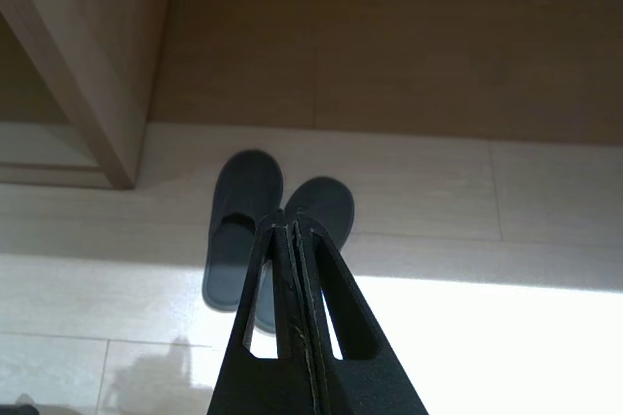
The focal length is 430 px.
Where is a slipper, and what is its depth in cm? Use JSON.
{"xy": [247, 194], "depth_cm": 67.0}
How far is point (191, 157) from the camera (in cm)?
74.6
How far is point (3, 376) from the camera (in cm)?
63.1
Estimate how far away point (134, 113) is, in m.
0.685
